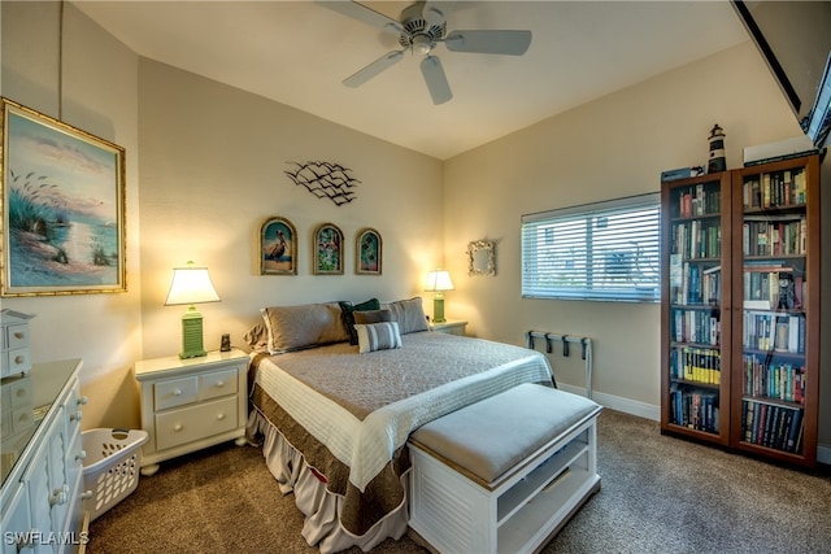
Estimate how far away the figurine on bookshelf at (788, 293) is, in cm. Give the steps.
Opposite edges: (788, 272), (788, 310)
Real size ≈ 24.0 cm
Size in pixels = 310 - 272 = 38 px
Focal length ≈ 320 px
Depth = focal length × real size / size in pixels = 320 × 24.0 / 38 = 202.1 cm
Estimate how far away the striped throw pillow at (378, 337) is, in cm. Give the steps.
Opposite edges: (357, 339), (400, 332)
Real size ≈ 34.7 cm
Size in pixels = √((400 - 357)² + (339 - 332)²) = 44 px
Depth = focal length × real size / size in pixels = 320 × 34.7 / 44 = 252.4 cm
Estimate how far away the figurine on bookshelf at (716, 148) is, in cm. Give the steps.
Opposite edges: (715, 123), (715, 172)
Real size ≈ 34.6 cm
Size in pixels = 172 - 123 = 49 px
Depth = focal length × real size / size in pixels = 320 × 34.6 / 49 = 226.0 cm
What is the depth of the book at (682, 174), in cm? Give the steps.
Opposite edges: (660, 177), (704, 169)
Real size ≈ 33.1 cm
Size in pixels = √((704 - 660)² + (177 - 169)²) = 45 px
Depth = focal length × real size / size in pixels = 320 × 33.1 / 45 = 235.4 cm
